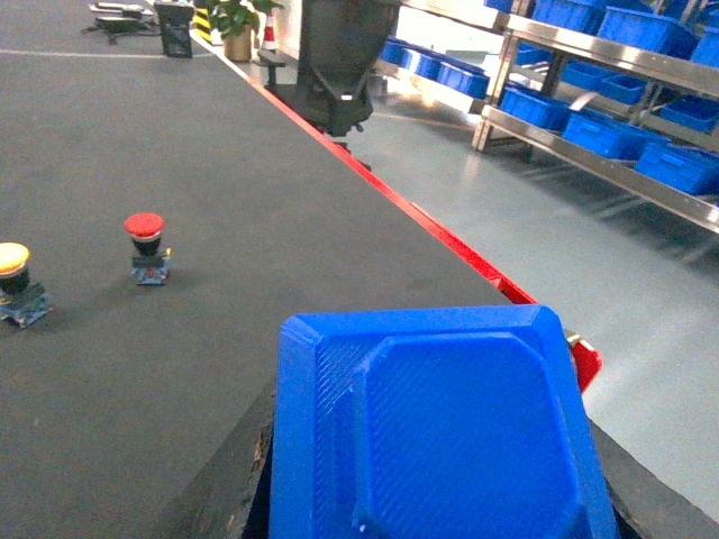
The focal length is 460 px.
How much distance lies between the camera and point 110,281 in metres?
0.513

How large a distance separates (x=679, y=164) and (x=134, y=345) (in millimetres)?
2738

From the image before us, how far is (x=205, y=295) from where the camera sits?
0.519m

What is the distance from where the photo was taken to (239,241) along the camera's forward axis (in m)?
0.621

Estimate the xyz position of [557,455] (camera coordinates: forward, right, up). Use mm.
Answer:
(63, 26, -24)

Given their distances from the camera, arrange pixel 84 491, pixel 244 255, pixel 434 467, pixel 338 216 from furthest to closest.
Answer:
1. pixel 338 216
2. pixel 244 255
3. pixel 84 491
4. pixel 434 467

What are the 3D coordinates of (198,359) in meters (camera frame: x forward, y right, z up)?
(0.445, -0.169, -0.078)

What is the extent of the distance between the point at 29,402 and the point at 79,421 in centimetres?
4.8

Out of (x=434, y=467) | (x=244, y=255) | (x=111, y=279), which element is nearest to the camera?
(x=434, y=467)

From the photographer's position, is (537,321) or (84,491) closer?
(537,321)

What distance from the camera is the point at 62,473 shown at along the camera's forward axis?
0.340 meters

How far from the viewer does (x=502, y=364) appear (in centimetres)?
6.7

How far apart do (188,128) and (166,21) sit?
55.1 centimetres

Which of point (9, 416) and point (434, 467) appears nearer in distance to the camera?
point (434, 467)

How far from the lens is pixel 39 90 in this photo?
37.94 inches

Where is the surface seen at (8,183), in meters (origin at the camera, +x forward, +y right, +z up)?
(0.657, -0.527, 0.142)

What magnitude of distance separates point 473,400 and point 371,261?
568 mm

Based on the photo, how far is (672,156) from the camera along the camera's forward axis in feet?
7.786

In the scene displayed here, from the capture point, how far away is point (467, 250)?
69.1cm

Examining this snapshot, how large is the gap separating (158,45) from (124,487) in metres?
1.439

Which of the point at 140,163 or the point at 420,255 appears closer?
the point at 420,255

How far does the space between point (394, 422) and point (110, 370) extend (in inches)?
17.23

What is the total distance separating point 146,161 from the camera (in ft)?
2.572
